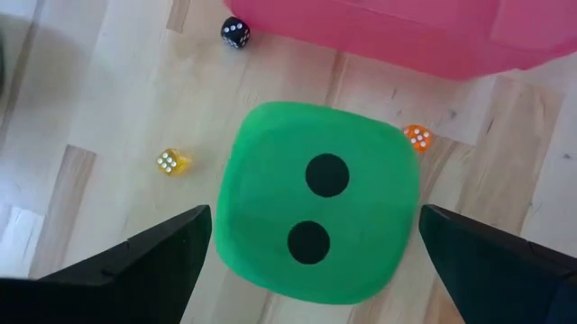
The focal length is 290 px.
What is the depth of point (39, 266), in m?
0.201
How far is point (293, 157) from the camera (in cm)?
10.7
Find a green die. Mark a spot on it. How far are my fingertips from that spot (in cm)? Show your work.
Where the fingertips would meet: at (317, 215), depth ≈ 11.0 cm
Green die: at (315, 216), depth ≈ 10.9 cm
Ahead = object depth − fingertip depth = 10.9 − 11.0 = -0.1 cm
Right of the fingertips ≈ -0.1 cm
Down from the fingertips ≈ 0.0 cm
Distance = √(ahead² + right² + down²) = √((-0.1)² + (-0.1)² + 0.0²) = 0.1 cm
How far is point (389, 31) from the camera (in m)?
0.137
